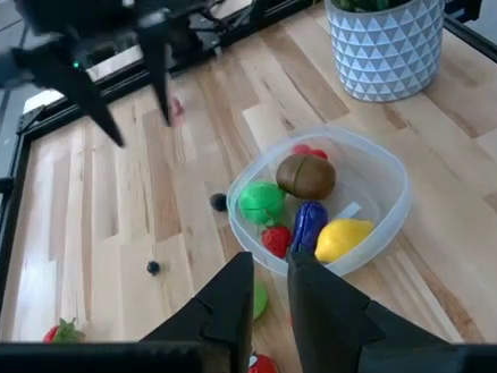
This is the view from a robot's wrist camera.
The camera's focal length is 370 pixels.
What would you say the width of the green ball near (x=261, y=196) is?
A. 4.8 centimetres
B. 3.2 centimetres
A
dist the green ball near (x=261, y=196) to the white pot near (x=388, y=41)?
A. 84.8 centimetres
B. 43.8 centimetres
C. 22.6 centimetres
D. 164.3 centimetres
C
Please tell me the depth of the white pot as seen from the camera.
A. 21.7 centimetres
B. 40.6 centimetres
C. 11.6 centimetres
B
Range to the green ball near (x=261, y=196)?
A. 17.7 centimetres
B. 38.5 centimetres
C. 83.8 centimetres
B
